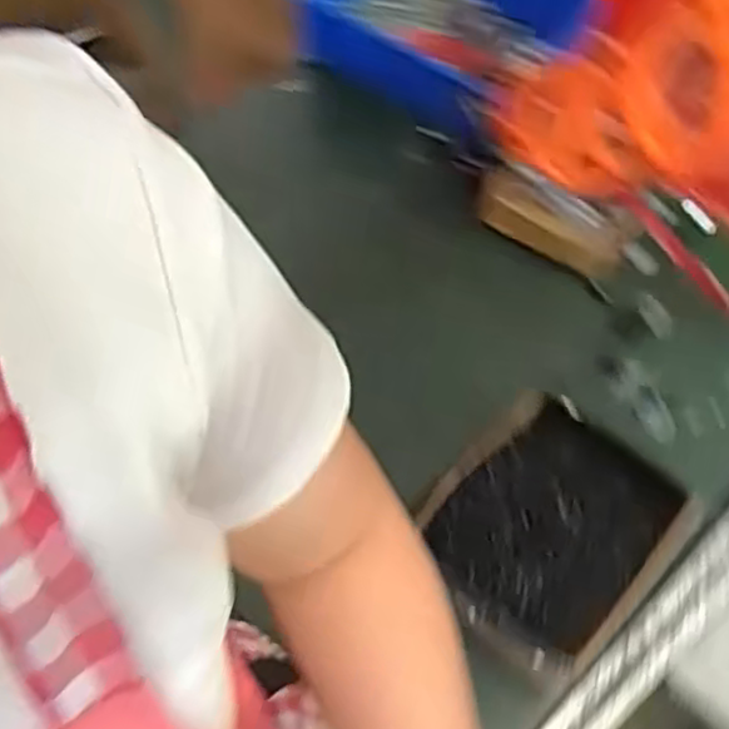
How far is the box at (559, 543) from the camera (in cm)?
72.4
